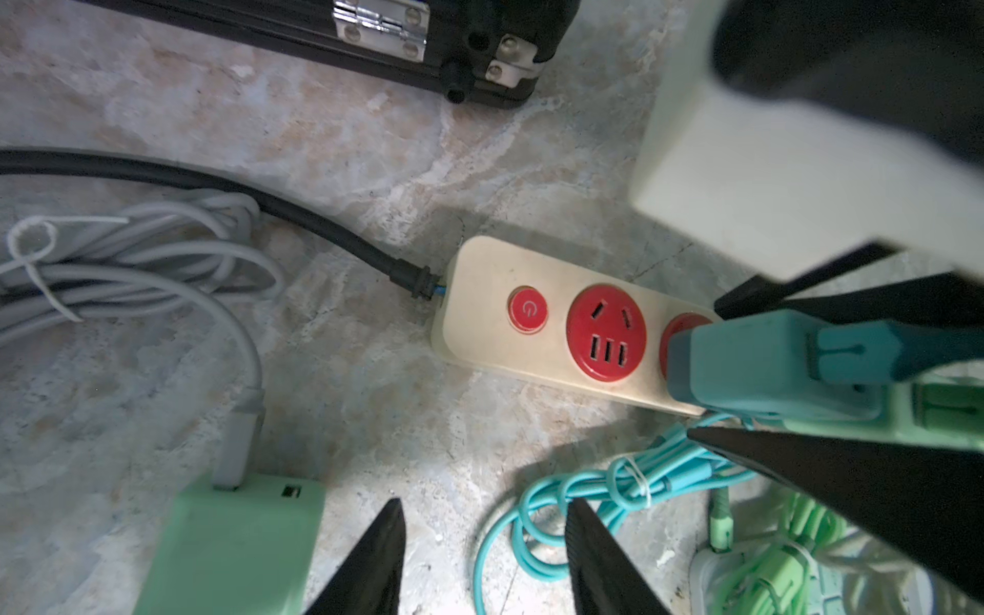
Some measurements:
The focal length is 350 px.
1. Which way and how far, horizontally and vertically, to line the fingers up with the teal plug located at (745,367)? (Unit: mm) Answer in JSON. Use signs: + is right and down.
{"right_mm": 84, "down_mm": -24}
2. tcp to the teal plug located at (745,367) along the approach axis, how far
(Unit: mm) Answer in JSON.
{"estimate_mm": 29}
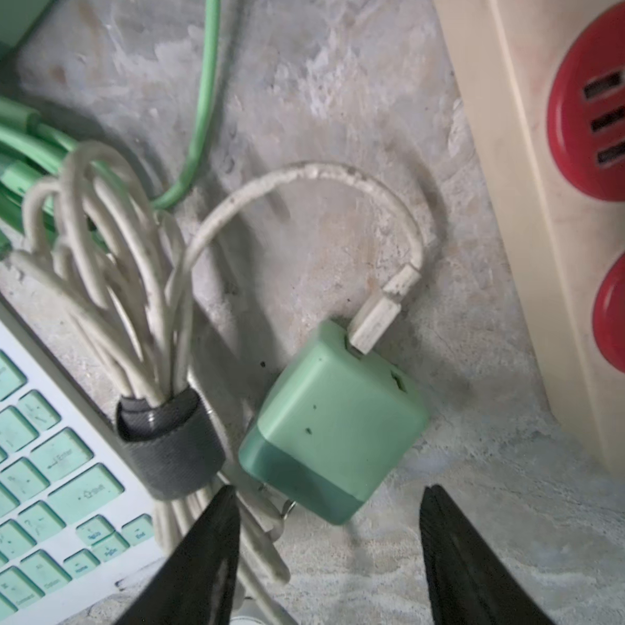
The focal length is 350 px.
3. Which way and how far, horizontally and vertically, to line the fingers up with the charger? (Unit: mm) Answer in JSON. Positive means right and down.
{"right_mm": 2, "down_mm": -15}
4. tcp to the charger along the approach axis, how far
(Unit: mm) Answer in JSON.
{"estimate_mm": 15}
